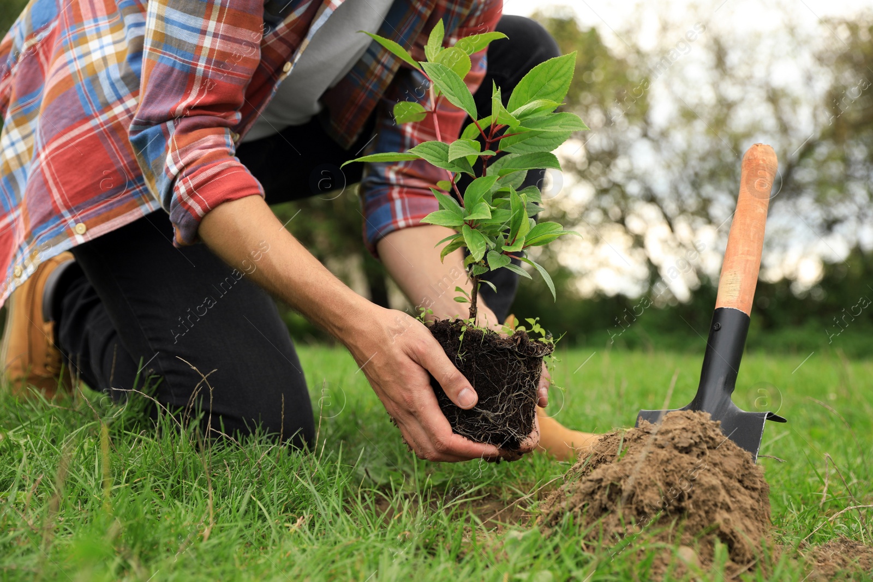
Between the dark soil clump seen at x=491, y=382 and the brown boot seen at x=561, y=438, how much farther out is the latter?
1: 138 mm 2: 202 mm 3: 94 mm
2

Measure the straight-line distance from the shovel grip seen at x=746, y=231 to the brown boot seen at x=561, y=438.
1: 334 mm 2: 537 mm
1

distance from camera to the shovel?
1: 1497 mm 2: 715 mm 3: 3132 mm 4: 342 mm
2

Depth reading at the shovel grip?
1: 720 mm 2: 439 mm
1

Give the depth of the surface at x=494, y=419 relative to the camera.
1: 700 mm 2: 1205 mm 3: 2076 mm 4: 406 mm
1

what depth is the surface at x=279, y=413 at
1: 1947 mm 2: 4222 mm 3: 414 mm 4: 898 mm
4

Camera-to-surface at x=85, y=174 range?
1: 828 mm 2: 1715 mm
1

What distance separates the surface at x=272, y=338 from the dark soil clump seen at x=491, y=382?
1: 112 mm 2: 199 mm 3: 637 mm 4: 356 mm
4

